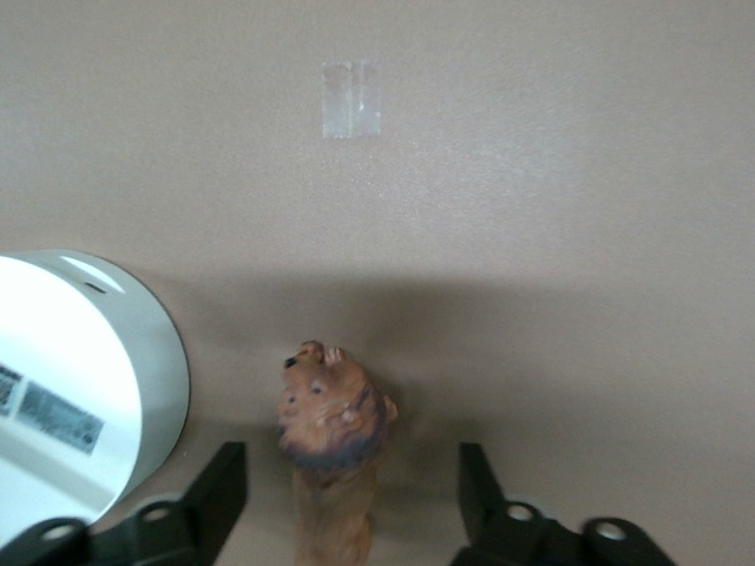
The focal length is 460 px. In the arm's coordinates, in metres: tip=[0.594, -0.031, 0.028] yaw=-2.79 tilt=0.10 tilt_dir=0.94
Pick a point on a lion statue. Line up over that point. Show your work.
Lion statue: at (334, 438)
Spot straight below the gripper: (352, 460)
Error right in the image ≈ 0.001 m
Error up in the image ≈ 0.028 m
Image right, in the arm's axes = (cos(yaw), sin(yaw)) = (cos(-2.79), sin(-2.79)) = (-0.939, -0.344)
Image up, in the arm's axes = (-sin(yaw), cos(yaw)) = (0.344, -0.939)
Move = error right · image right + error up · image up = 0.001 · (-0.939, -0.344) + 0.028 · (0.344, -0.939) = (0.009, -0.027) m
Goal = tip + move = (0.594, -0.031) + (0.009, -0.027) = (0.603, -0.058) m
Length of the move = √(0.009² + (-0.027)²) = 0.028 m
Lined up before moving (within 0.02 m)? 0.028 ≥ 0.02, so no
